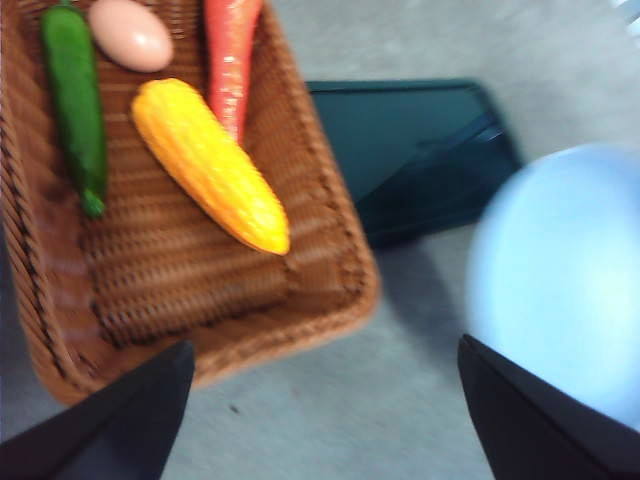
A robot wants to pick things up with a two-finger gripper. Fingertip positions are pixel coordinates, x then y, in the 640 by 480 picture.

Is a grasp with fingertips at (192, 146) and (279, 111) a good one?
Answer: No

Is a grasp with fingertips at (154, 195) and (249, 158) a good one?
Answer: Yes

